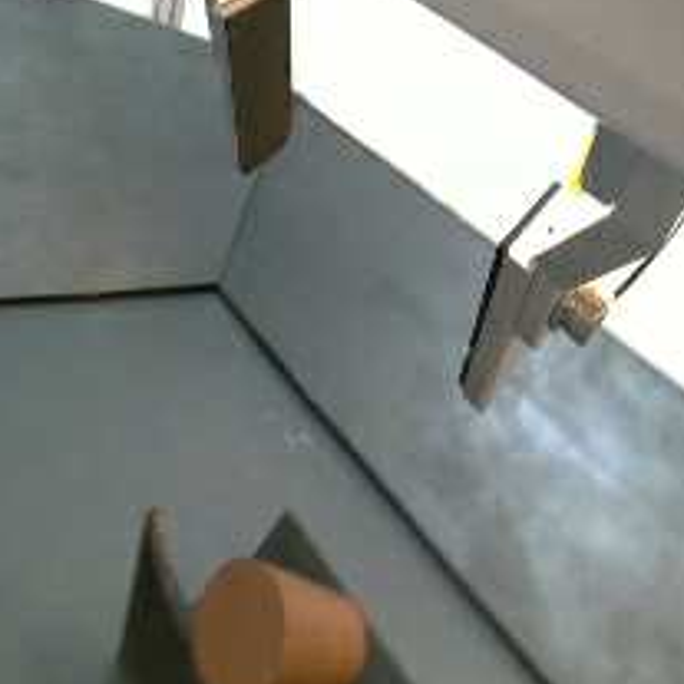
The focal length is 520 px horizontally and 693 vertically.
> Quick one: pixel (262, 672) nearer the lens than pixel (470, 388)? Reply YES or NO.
NO
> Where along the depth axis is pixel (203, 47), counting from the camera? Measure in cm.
55
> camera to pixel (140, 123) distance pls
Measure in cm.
49
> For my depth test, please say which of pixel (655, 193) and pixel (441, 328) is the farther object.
pixel (441, 328)
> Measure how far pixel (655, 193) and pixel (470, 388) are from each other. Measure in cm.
6
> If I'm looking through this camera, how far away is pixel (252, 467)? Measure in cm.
39
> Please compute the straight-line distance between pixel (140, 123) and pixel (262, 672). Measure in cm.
43
